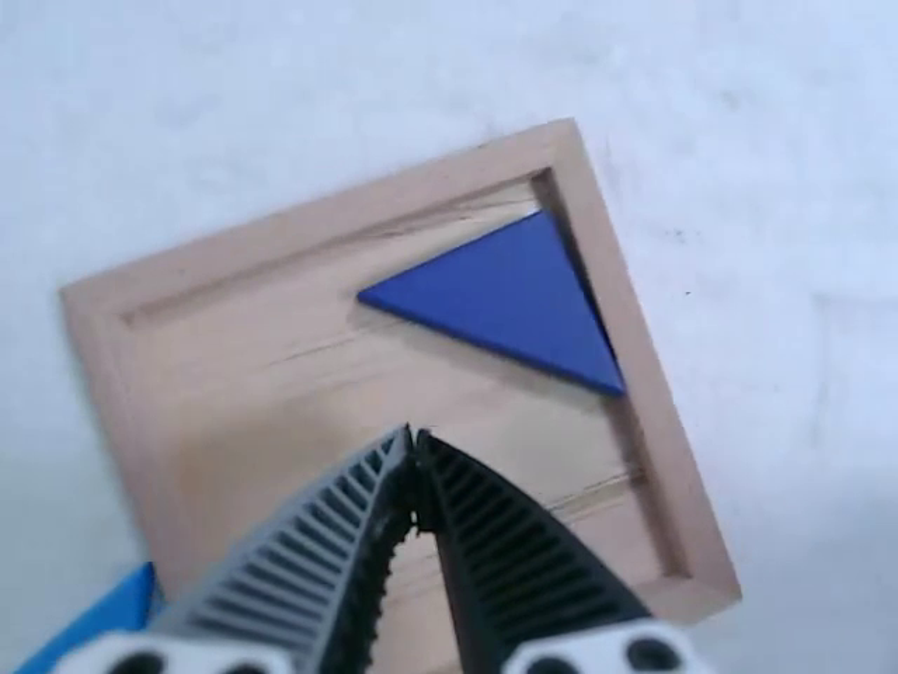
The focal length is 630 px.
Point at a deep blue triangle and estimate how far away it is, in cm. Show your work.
Position in the image: (505, 302)
Opposite edges: (488, 350), (541, 209)
Apparent size = sqrt((541 - 488)^2 + (350 - 209)^2) = 151 px
True size ≈ 3.5 cm
Depth = focal length * true size / apparent size = 630 * 3.5 / 151 = 14.6 cm
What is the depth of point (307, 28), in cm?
15.2
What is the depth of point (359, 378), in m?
0.15
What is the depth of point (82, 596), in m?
0.14
